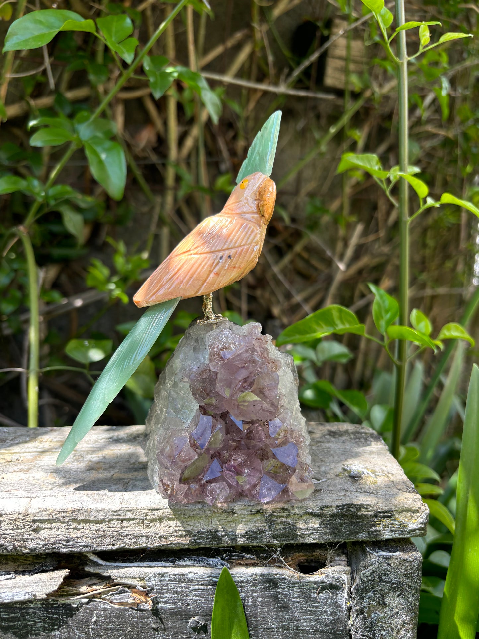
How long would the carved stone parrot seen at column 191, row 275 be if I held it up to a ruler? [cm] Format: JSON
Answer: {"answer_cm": 14.7}
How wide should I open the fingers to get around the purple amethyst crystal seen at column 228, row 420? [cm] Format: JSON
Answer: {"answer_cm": 5.9}
